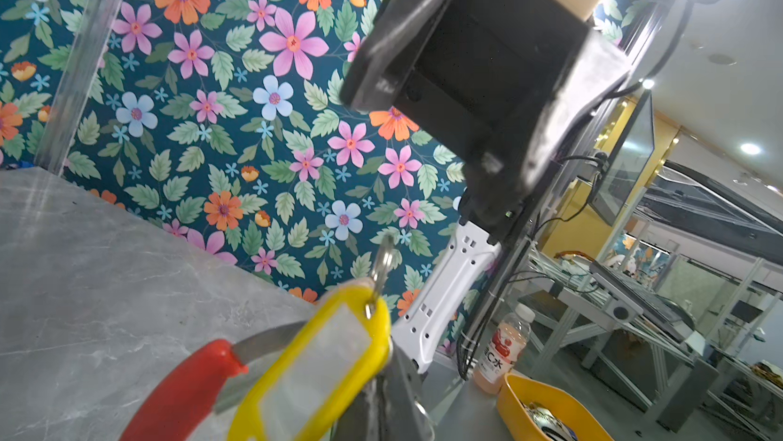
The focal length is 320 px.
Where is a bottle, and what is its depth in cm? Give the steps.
Location: (507, 342)
Edge pixels: (480, 387), (528, 307)
Size in pixels = sqrt((528 - 480)**2 + (387 - 307)**2) = 93 px
Actual size ~ 19.9 cm
Depth = focal length * actual size / size in pixels = 320 * 19.9 / 93 = 68.5 cm
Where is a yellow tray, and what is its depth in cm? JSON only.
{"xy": [591, 438], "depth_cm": 68.3}
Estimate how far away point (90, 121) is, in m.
0.69
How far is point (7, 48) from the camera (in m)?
0.53
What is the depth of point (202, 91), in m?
0.69
